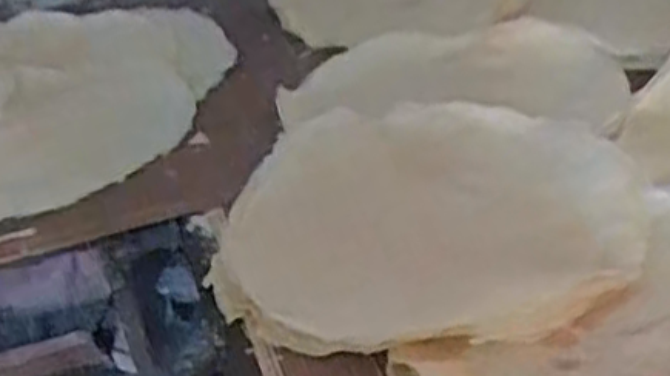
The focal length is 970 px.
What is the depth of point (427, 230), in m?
0.85
